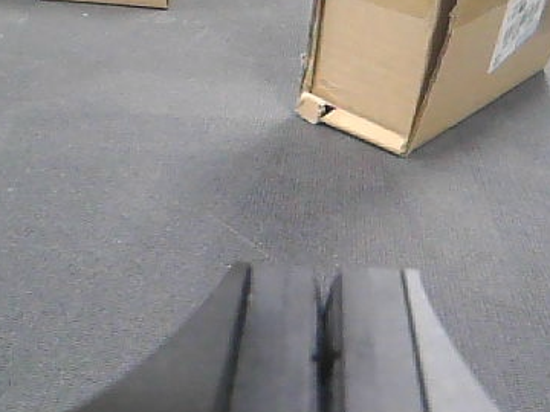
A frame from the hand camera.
> Need the farther of point <167, 231> and point <312, 383> from the camera.
[A] point <312, 383>
[B] point <167, 231>
B
> What depth does the camera see point <440, 223> at?
[A] 87.6cm
[B] 21.8cm
[C] 43.7cm
C
> Tell me the distance between the camera and point <504, 240>.
[A] 26.3cm
[B] 16.2cm
[C] 42.7cm
C
> Between point <167, 231> and point <504, 240>, what's the distance?
[A] 7.2cm
[B] 4.5cm
[C] 18.9cm
[D] 11.7cm
C
